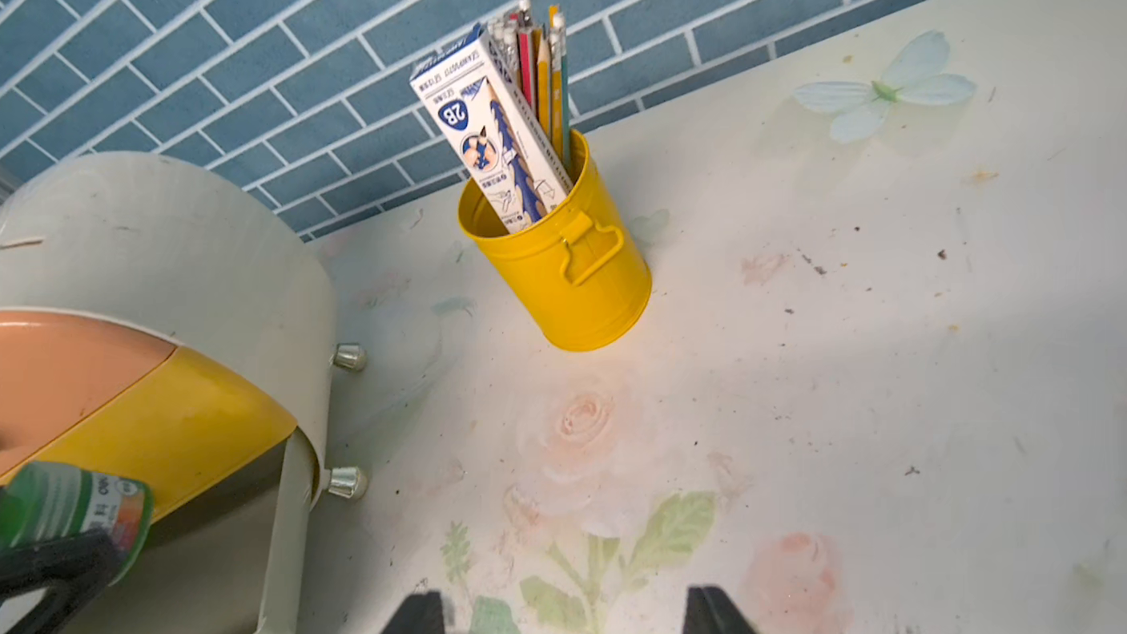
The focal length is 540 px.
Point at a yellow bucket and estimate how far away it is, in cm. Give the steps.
Location: (575, 270)
Opposite edges: (504, 278), (622, 221)
Apparent size = sqrt((622 - 504)^2 + (278 - 221)^2) = 131 px
Physical size ≈ 8.2 cm
Distance from the camera = focal length * physical size / apparent size = 540 * 8.2 / 131 = 33.8 cm
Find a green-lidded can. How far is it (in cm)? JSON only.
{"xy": [57, 500], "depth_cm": 15.4}
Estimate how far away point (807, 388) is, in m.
0.304
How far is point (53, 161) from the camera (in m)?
0.695
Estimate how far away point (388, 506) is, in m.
0.399
